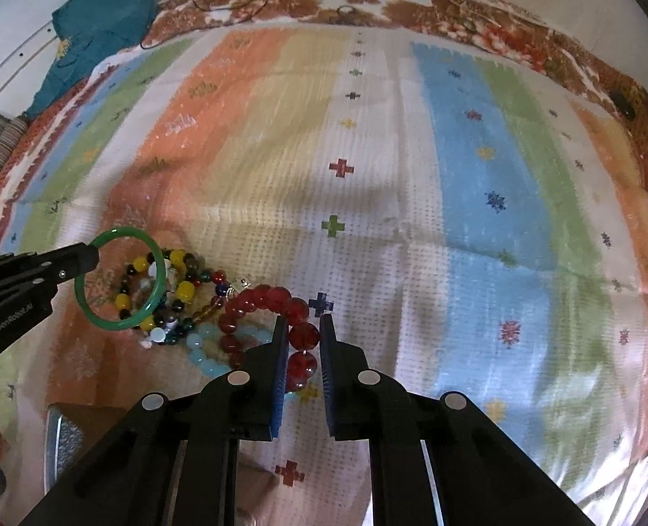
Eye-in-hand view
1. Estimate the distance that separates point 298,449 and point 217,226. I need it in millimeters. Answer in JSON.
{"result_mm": 171}
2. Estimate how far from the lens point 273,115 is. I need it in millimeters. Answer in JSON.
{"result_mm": 255}
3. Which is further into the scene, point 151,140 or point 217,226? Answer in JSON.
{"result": "point 151,140"}
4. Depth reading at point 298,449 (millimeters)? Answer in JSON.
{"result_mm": 146}
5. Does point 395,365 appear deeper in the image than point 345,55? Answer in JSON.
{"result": false}
